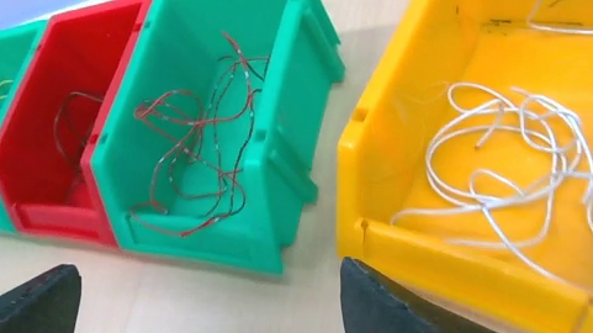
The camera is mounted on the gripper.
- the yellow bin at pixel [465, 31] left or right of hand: right
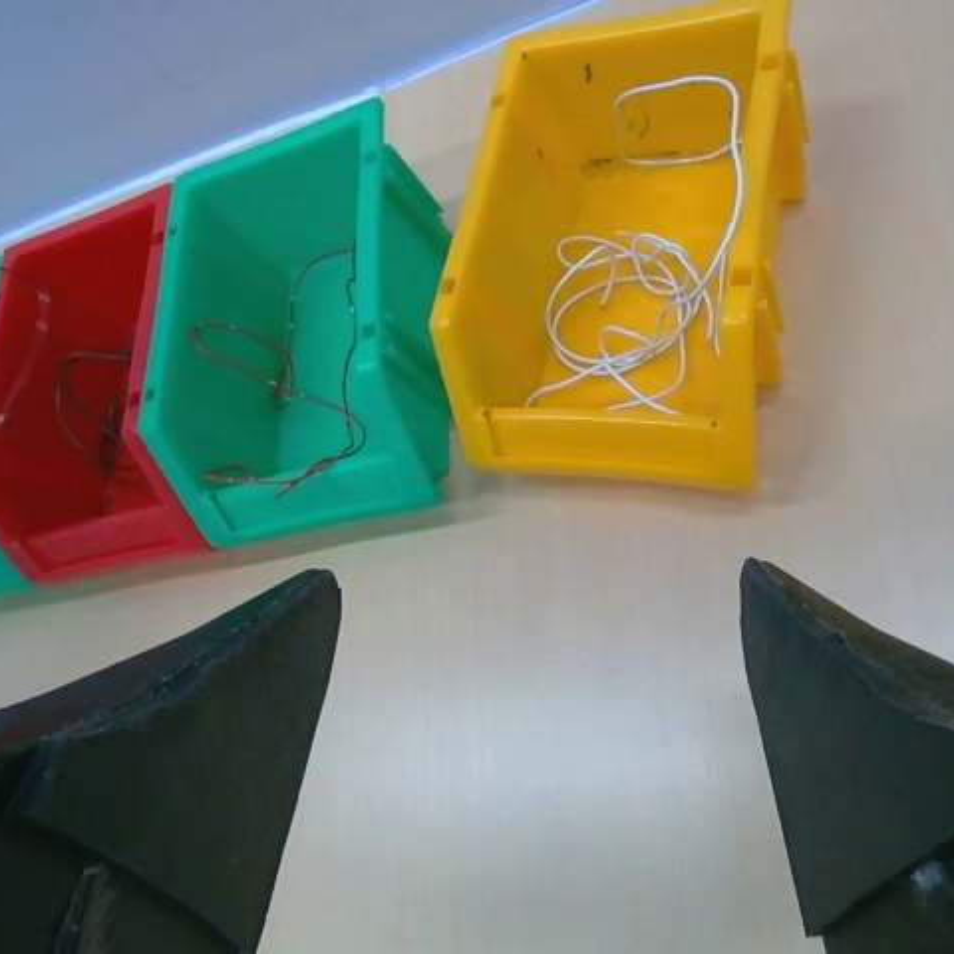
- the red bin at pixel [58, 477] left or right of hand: left
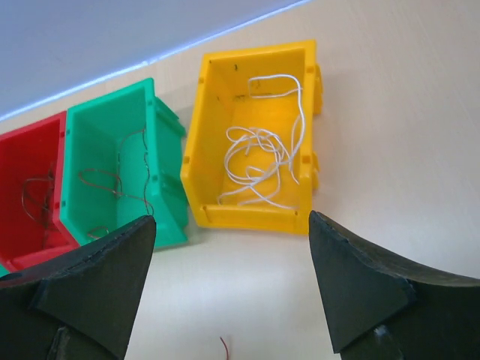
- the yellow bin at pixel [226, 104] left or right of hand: left
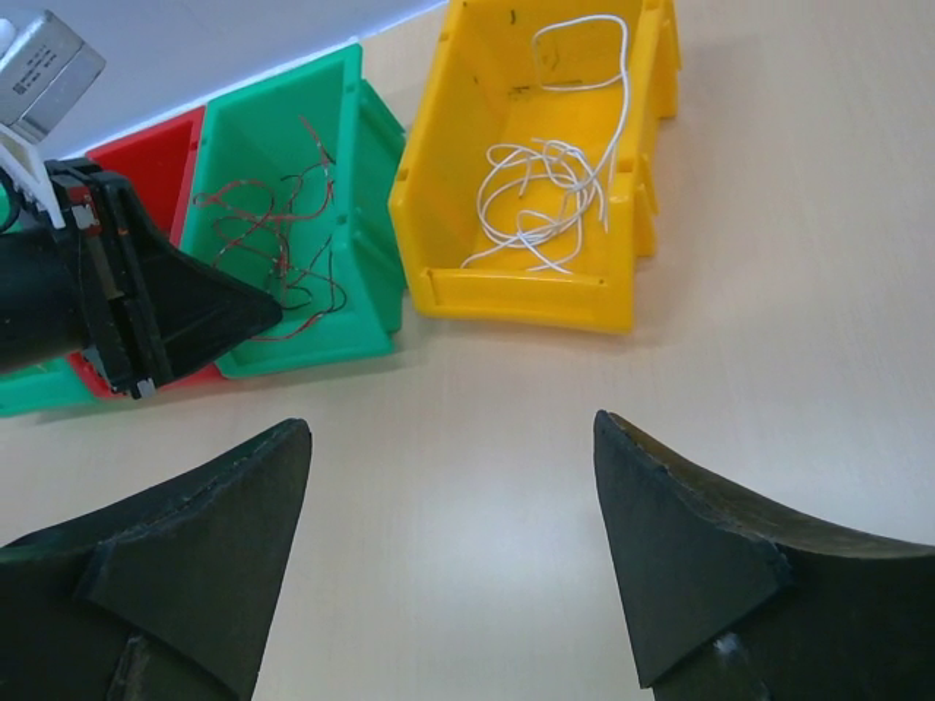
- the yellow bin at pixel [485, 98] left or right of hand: right
